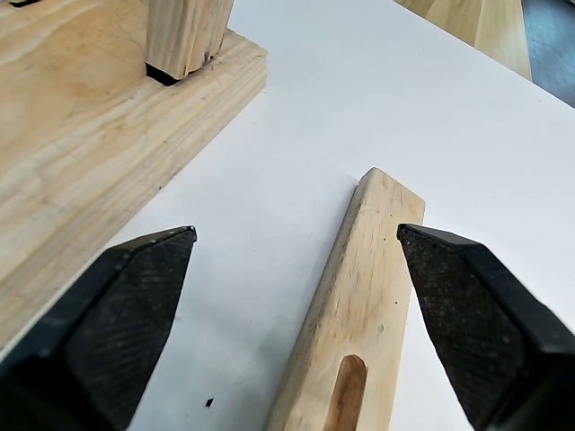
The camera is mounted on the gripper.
Q: Depth to pixel (161, 139), please. Report lengths in metres. No need to be exact. Answer in a sentence.
A: In this image, the depth of pixel (161, 139) is roughly 0.13 meters.
Q: Figure out the depth difference between pixel (284, 318) and the closer pixel (418, 259)
Report lengths in metres. No need to be exact. Answer in a sentence.
A: The front-to-back separation from pixel (418, 259) back to pixel (284, 318) is 0.04 meters.
Q: How far into the scene is pixel (153, 48), counting from the camera in metres? No need to be exact. Answer in a sentence.
A: The z-distance from the camera to pixel (153, 48) is 0.13 meters.
Q: Where along the depth axis is pixel (137, 112), counting from the camera in metres? No need to be exact. Answer in a sentence.
A: Relative to the camera, pixel (137, 112) sits at a depth of 0.13 meters.
Q: how far away is pixel (257, 259) from the camera in this shot
Report lengths in metres. No need to be exact. Answer in a sentence.
A: In camera coordinates, pixel (257, 259) has a depth of 0.14 meters.
Q: Where along the depth axis is pixel (470, 268), counting from the camera in metres? No need to be exact. Answer in a sentence.
A: The image puts pixel (470, 268) at a depth of 0.06 meters.
